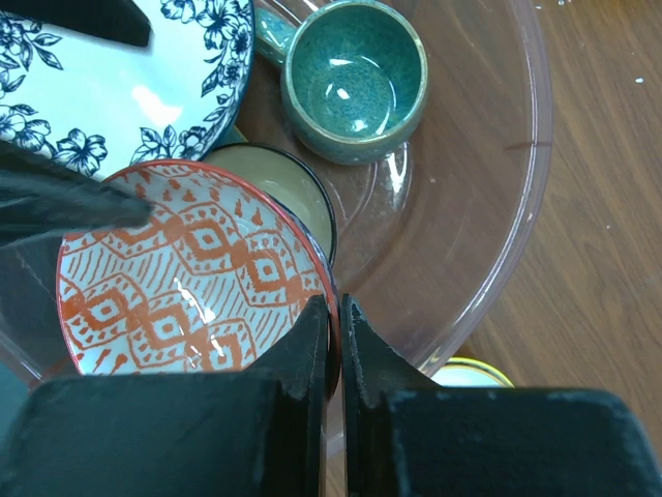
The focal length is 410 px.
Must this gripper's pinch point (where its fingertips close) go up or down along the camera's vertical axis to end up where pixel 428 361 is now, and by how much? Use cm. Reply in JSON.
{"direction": "down", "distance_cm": 3.8}

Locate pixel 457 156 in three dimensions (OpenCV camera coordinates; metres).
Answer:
(0.103, -0.085, 0.354)

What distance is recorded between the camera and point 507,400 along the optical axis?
3.3 cm

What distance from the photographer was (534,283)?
37.2 cm

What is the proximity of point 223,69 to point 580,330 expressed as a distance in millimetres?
377

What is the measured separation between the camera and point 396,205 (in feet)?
1.18

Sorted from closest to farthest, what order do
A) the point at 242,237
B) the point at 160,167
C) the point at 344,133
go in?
the point at 160,167 < the point at 242,237 < the point at 344,133

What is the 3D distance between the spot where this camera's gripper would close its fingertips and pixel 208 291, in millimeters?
64

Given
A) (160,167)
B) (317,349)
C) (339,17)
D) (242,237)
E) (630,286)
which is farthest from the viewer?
(630,286)

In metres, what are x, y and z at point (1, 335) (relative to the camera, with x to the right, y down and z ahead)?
(-0.189, 0.045, 0.225)

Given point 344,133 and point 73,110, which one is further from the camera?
point 344,133

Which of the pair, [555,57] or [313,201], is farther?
[555,57]

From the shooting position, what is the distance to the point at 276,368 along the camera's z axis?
0.270 ft

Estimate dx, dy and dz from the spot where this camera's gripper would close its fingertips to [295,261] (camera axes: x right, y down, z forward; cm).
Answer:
(-1.6, -1.5, 1.4)

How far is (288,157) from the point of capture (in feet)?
0.89

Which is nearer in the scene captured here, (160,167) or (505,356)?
(160,167)

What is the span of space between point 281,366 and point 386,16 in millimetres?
252

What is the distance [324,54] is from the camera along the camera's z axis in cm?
31.1

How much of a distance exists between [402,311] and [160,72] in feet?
0.89

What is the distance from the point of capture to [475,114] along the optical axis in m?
0.35

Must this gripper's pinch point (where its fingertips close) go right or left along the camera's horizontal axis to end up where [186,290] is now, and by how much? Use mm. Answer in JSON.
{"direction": "left", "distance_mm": 66}

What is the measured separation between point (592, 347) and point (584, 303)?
44mm

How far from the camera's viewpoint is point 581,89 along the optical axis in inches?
13.65

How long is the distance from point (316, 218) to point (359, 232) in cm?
9.9

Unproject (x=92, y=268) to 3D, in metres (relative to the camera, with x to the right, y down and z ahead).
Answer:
(-0.102, 0.006, 0.166)

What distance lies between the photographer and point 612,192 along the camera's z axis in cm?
36.0

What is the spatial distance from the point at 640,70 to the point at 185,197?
1.292 feet
